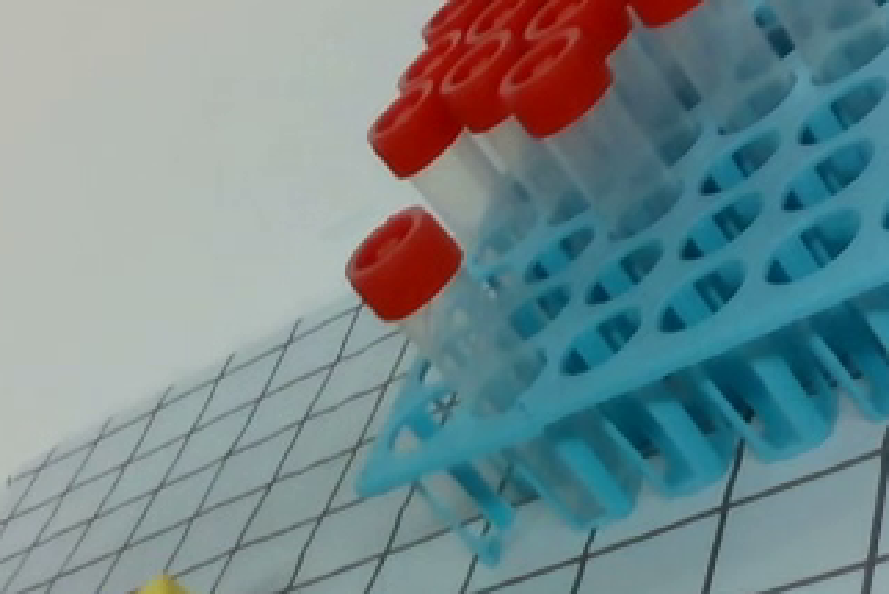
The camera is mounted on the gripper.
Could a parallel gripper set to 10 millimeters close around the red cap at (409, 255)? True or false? False
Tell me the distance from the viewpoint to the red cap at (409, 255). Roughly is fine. About 430 millimeters
